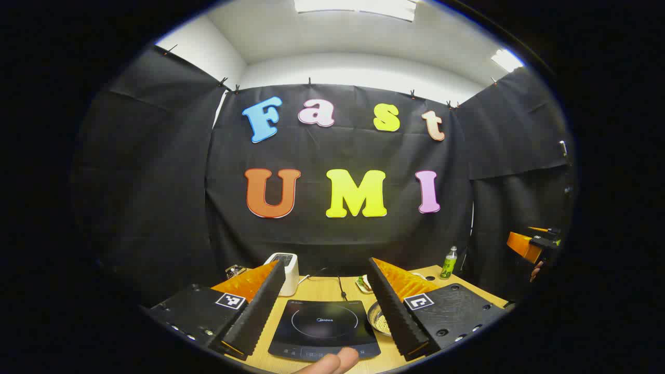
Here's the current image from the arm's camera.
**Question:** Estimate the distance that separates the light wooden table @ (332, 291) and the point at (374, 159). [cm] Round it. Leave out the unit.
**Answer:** 79

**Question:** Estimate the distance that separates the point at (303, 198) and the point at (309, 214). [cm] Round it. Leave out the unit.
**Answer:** 10

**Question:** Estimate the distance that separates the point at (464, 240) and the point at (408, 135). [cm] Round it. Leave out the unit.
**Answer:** 84

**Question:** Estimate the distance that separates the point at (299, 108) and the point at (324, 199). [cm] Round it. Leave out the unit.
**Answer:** 65

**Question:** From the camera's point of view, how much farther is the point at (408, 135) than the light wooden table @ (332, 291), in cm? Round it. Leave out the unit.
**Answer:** 30

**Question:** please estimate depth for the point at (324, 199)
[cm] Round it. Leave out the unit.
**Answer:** 85

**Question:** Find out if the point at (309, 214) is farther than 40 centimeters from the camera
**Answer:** Yes

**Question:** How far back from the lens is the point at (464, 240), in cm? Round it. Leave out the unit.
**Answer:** 73

